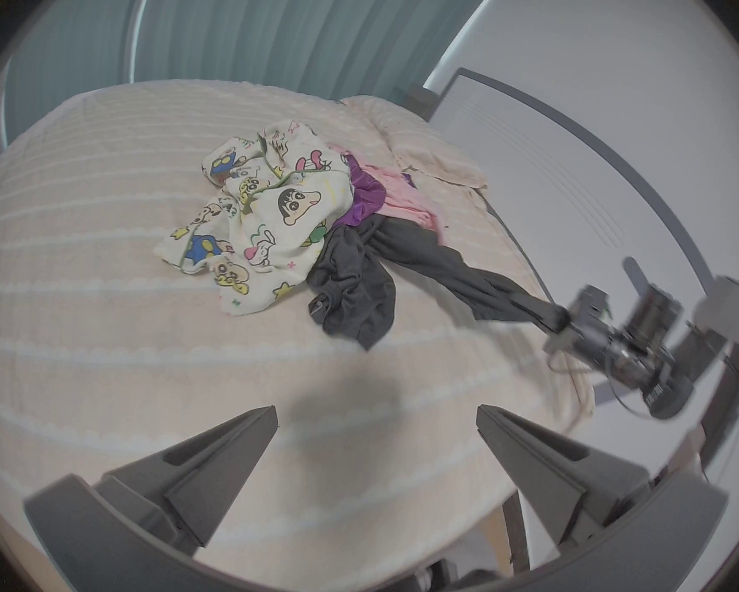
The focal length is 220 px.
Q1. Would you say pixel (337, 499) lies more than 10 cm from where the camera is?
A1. yes

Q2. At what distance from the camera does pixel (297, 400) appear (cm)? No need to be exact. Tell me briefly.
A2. About 19 cm.

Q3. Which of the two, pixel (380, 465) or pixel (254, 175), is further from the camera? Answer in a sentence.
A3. I think pixel (254, 175).

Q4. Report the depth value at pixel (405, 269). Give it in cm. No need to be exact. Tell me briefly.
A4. About 35 cm.

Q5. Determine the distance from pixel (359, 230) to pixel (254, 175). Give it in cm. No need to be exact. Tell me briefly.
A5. approx 15 cm

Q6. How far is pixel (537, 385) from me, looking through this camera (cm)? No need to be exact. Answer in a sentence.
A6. I'd say 34 cm.

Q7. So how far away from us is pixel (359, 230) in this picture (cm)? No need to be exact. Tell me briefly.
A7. Looks like 29 cm.

